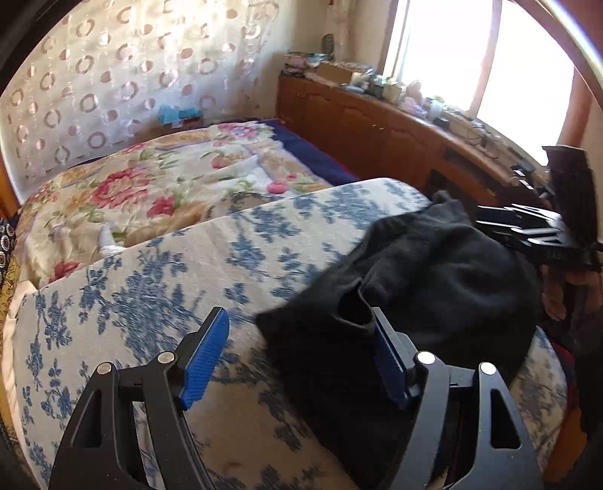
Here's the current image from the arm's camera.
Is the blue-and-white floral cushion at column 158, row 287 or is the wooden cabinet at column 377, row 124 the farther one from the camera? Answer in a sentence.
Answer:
When the blue-and-white floral cushion at column 158, row 287 and the wooden cabinet at column 377, row 124 are compared by camera distance, the farther is the wooden cabinet.
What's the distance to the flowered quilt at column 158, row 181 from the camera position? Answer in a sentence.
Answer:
The flowered quilt at column 158, row 181 has a depth from the camera of 0.662 meters.
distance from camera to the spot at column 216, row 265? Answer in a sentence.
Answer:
The spot at column 216, row 265 has a depth from the camera of 0.171 meters.
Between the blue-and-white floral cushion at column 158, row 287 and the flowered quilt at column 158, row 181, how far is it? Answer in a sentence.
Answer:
A straight line from the flowered quilt at column 158, row 181 to the blue-and-white floral cushion at column 158, row 287 would be 0.683 meters long.
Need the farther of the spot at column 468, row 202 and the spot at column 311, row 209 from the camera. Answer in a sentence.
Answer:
Comparing the spot at column 468, row 202 with the spot at column 311, row 209, the object at greater depth is the spot at column 468, row 202.
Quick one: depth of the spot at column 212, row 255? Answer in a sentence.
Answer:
Along the camera's viewing axis, the spot at column 212, row 255 is 0.177 meters out.
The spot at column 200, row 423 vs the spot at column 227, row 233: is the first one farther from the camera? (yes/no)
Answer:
No
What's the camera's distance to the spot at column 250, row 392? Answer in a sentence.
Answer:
The z-distance from the camera to the spot at column 250, row 392 is 0.115 meters.
